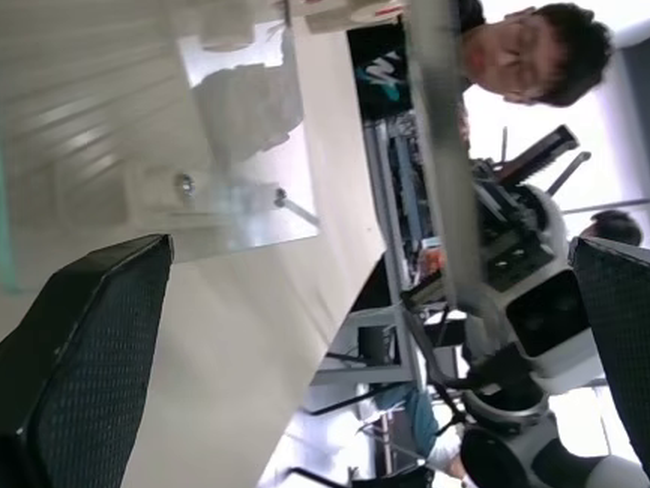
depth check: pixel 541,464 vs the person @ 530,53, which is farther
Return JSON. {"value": "person @ 530,53"}
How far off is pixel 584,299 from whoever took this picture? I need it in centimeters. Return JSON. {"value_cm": 9.8}
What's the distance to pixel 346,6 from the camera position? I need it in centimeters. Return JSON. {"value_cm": 39.8}
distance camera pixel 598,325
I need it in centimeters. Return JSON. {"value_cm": 9.3}
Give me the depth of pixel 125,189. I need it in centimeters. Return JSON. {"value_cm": 19.3}
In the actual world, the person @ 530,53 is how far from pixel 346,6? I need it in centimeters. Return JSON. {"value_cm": 67.6}
